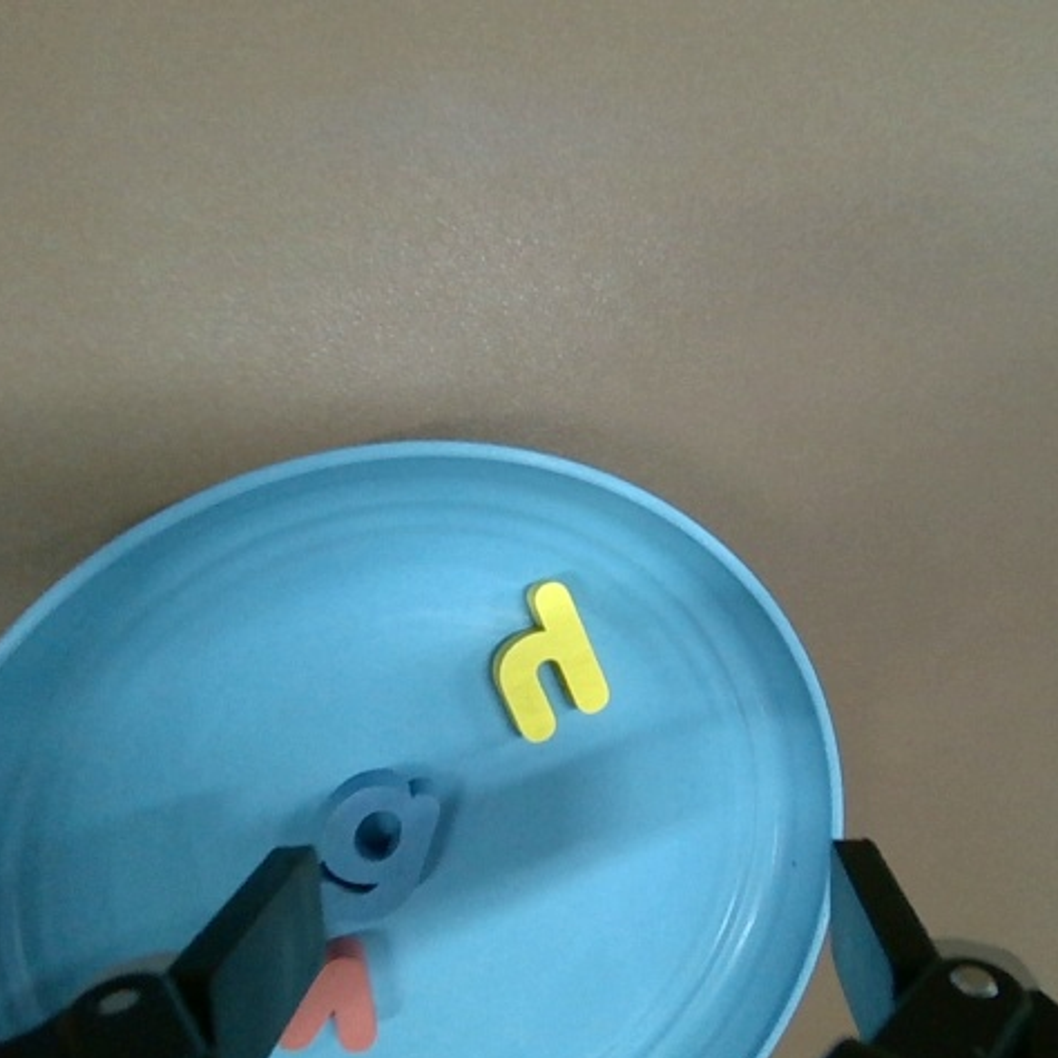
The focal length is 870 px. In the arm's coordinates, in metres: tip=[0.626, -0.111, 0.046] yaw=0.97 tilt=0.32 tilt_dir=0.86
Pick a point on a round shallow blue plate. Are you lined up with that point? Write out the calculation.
Round shallow blue plate: at (289, 635)
Spot straight below the gripper: (526, 759)
Gap right in the picture ≈ -0.051 m
Gap up in the picture ≈ 0.035 m
Picture right, in the arm's axes = (cos(yaw), sin(yaw)) = (cos(0.97), sin(0.97)) = (0.565, 0.825)
Picture up, in the arm's axes = (-sin(yaw), cos(yaw)) = (-0.825, 0.565)
Move = gap right × picture right + gap up × picture up = -0.051 × (0.565, 0.825) + 0.035 × (-0.825, 0.565) = (-0.058, -0.022) m
Target = tip + move = (0.626, -0.111) + (-0.058, -0.022) = (0.568, -0.133) m
Distance to move = √((-0.058)² + (-0.022)²) = 0.062 m
Lined up (within 0.02 m)? 0.062 ≥ 0.02, so no
